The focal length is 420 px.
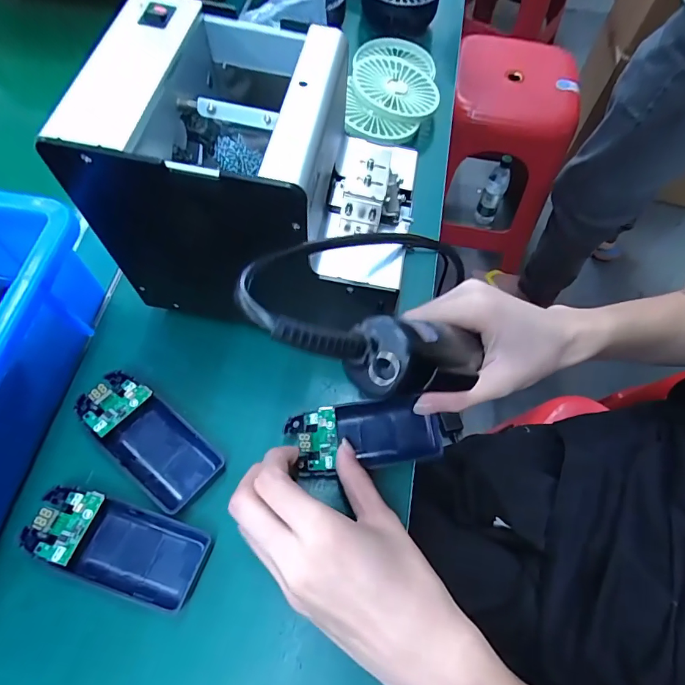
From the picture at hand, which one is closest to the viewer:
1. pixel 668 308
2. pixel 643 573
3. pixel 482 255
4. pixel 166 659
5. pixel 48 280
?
pixel 166 659

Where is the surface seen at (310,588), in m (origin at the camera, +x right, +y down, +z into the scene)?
(-0.015, 0.117, 0.191)

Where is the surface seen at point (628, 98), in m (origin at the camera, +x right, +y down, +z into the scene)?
(0.447, -0.375, 0.654)

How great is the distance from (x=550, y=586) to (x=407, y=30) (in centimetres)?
58.7

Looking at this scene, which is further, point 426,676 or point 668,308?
point 668,308

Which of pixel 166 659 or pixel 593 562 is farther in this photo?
pixel 593 562

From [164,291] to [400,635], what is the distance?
25.9 cm

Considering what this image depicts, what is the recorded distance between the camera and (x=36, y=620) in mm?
242

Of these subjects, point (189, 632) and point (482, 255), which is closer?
point (189, 632)

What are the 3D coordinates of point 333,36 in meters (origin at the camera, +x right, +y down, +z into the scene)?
(-0.003, -0.172, 0.254)

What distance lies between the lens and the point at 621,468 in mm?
346

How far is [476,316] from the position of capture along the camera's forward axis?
0.856 ft

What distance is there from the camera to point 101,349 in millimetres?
323

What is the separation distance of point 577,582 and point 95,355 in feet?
1.372

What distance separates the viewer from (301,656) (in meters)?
0.231

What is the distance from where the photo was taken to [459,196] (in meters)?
1.338

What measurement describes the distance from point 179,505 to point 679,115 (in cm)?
79.1

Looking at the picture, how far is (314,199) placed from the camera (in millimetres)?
279

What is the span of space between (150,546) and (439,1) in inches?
23.96

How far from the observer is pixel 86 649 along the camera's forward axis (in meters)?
0.234

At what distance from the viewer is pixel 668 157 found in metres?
0.648

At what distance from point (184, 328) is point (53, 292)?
8.1cm

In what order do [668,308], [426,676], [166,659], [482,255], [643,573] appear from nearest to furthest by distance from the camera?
1. [426,676]
2. [166,659]
3. [643,573]
4. [668,308]
5. [482,255]
